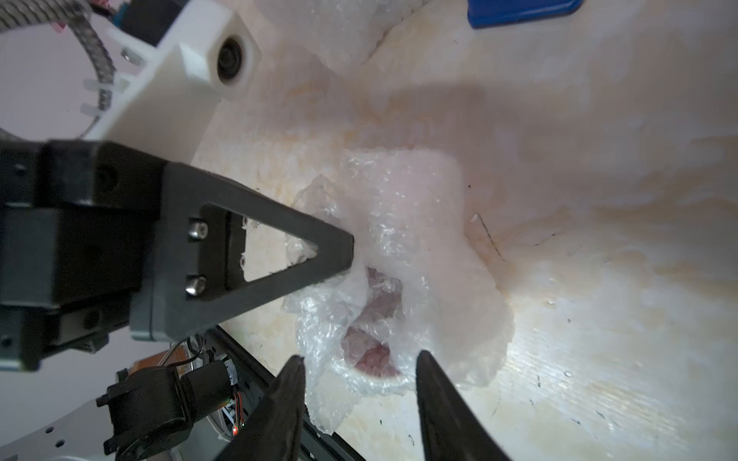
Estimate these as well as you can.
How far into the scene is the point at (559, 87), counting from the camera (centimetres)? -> 15.5 centimetres
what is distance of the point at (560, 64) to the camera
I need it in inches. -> 6.1 inches
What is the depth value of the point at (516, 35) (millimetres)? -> 169 millimetres
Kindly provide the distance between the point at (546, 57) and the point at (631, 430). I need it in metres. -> 0.203 metres
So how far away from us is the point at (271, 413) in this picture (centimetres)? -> 6.7 centimetres
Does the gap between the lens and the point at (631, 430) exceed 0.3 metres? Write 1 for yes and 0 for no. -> 0
